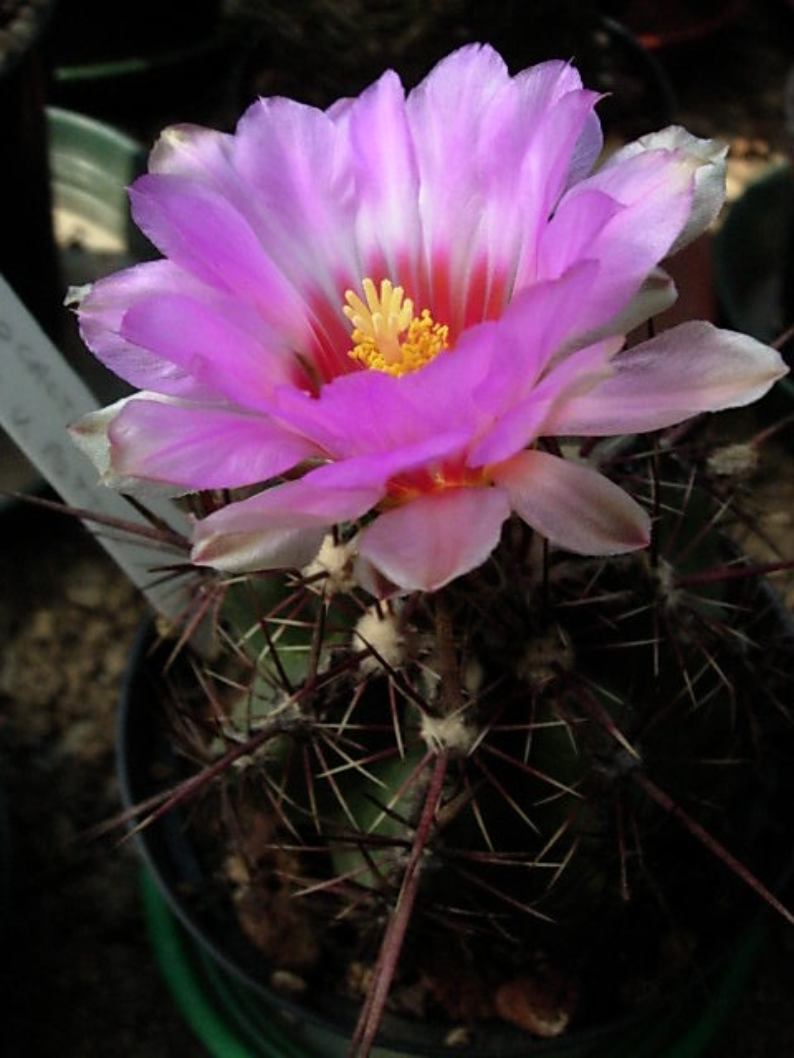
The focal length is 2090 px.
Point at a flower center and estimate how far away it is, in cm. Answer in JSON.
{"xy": [392, 329], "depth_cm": 23.0}
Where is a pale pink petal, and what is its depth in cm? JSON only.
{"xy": [447, 157], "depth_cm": 22.5}
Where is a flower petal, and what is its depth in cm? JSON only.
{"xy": [672, 382], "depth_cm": 21.2}
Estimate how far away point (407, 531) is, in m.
0.205
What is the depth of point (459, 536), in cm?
20.4
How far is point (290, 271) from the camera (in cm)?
23.0
